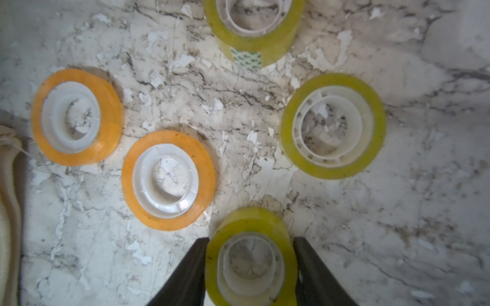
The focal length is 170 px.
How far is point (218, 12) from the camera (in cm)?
8.2
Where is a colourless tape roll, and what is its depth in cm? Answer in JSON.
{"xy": [334, 118], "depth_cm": 9.5}
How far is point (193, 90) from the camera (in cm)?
10.1
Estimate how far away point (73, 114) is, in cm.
10.9
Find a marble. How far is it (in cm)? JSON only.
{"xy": [395, 225], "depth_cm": 9.4}
